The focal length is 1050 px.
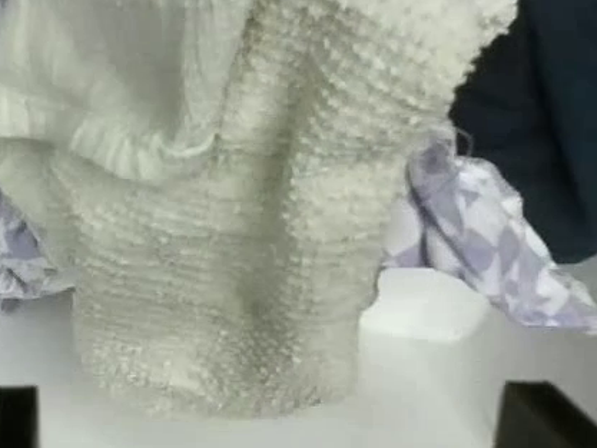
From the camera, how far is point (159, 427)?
1.496ft

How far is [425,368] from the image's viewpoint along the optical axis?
55.5cm

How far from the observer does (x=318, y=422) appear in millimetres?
496

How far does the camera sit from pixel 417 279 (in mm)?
545

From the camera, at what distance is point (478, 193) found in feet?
1.11

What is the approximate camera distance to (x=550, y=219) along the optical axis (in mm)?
374

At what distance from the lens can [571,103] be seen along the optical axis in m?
0.34

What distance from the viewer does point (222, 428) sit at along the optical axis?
47.0 centimetres

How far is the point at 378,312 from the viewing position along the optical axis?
55.4 cm
